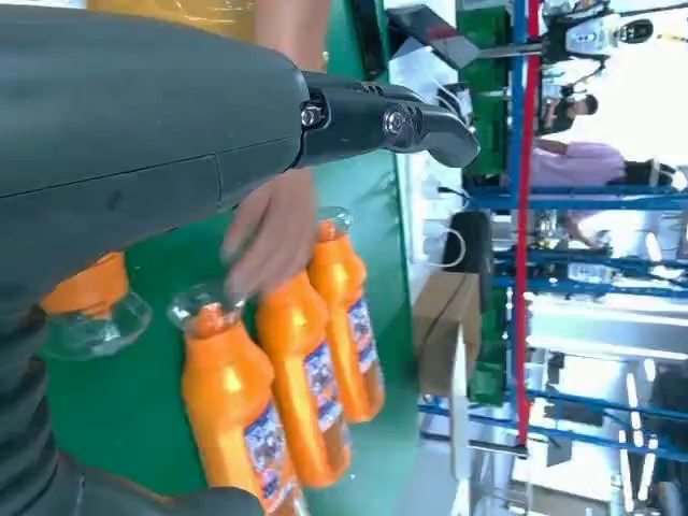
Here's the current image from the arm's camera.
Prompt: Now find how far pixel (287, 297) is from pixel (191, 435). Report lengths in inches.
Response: 6.1 inches

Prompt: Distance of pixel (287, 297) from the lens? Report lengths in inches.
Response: 18.4 inches

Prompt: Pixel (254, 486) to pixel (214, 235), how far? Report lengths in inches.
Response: 9.0 inches

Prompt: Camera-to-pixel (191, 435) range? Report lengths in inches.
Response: 16.8 inches

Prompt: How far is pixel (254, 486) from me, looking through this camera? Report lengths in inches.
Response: 15.9 inches

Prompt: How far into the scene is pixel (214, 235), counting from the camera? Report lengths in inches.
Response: 17.5 inches

